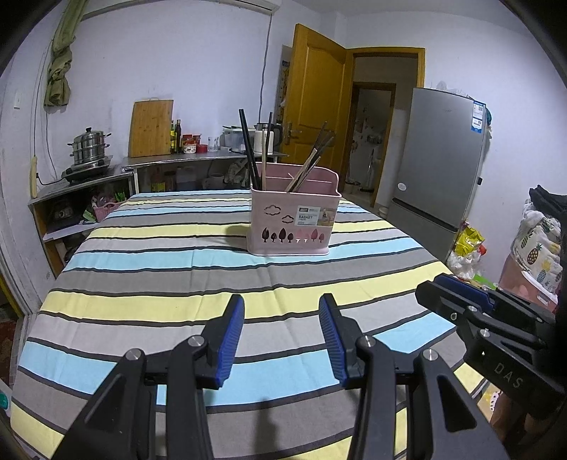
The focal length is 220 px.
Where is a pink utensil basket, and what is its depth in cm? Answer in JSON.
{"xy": [288, 224], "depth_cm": 34.7}
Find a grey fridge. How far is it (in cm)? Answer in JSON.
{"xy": [438, 181], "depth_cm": 96.8}
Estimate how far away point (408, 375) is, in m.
0.06
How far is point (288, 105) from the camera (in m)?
1.49
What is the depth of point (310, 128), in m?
1.72
